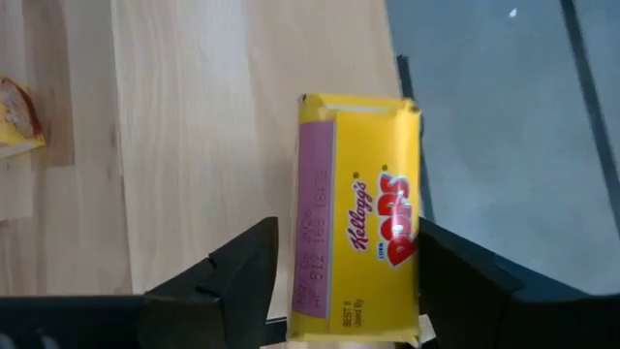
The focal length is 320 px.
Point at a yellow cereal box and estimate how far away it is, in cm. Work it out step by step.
Pixel: (358, 150)
Edge pixels: (296, 217), (417, 218)
Size in the image = √((417 − 296)² + (218 − 217)²) = 121 px
True size ≈ 3.4 cm
Depth = focal length × true size ÷ size in the image = 320 × 3.4 ÷ 121 = 9.0 cm
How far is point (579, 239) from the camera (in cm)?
116.4
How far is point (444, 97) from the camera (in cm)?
116.9
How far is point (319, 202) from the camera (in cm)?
8.7
